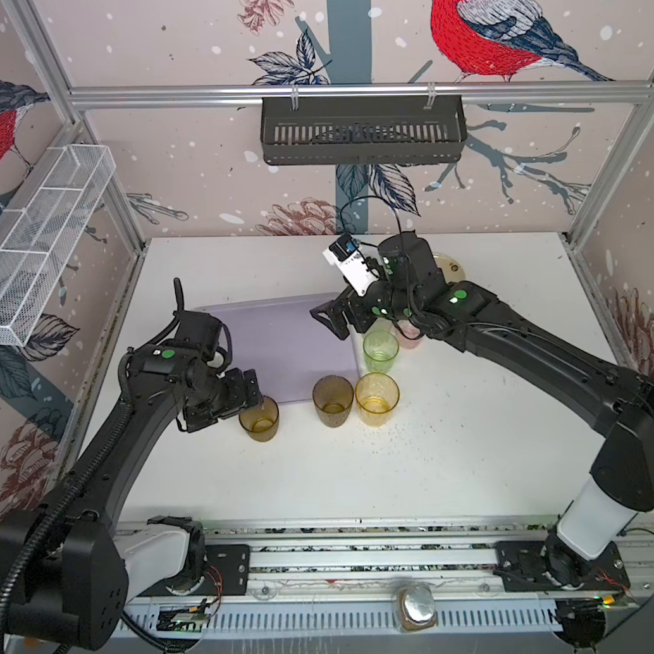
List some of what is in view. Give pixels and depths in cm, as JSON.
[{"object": "amber yellow glass", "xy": [376, 394], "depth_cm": 92.9}, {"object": "silver round object", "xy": [414, 610], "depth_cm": 62.3}, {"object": "white wire mesh shelf", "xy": [31, 243], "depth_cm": 79.7}, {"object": "horizontal aluminium bar", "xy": [262, 95], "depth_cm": 92.6}, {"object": "black hanging wire basket", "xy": [361, 133], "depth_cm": 105.9}, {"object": "bright green glass", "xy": [379, 349], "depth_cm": 98.9}]
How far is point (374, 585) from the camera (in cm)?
73.2
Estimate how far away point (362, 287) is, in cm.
70.5
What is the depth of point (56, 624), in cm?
39.7
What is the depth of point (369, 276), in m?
0.70
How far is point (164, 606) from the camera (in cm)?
72.2
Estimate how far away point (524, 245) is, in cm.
121.6
